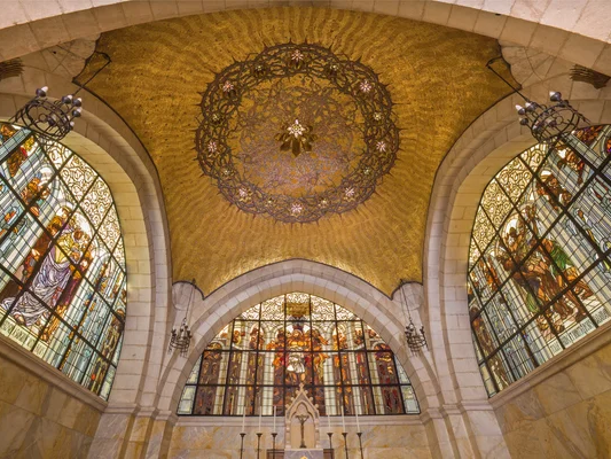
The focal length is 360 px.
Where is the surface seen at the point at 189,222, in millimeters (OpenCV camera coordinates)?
(-2851, -183, 8745)

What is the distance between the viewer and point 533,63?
5.11 m

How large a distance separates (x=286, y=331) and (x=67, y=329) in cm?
621

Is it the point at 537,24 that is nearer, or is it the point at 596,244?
the point at 537,24

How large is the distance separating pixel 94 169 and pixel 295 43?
181 inches

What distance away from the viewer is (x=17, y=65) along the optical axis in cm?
440

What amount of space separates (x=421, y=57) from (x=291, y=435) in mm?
8067

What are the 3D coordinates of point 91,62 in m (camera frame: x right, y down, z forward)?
(-3.22, -2.51, 5.34)

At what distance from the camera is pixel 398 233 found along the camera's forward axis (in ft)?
30.2

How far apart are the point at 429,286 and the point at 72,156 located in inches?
328

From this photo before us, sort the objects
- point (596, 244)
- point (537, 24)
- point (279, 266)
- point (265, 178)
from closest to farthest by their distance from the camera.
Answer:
point (537, 24), point (596, 244), point (265, 178), point (279, 266)

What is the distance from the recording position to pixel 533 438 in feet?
20.9

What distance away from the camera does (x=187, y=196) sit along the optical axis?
8331 millimetres

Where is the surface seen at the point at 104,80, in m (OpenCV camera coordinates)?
(-3.23, -2.39, 5.72)

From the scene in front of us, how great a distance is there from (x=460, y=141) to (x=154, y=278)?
749cm

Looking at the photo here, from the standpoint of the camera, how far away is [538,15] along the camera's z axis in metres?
3.10

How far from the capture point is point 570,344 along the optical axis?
5.69m

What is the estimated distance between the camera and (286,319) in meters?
11.6

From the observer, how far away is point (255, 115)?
7604mm

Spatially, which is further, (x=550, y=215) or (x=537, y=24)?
(x=550, y=215)

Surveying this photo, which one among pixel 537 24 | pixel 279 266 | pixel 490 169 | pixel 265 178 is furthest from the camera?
pixel 279 266

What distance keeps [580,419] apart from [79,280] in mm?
8908

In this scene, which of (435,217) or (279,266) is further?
(279,266)
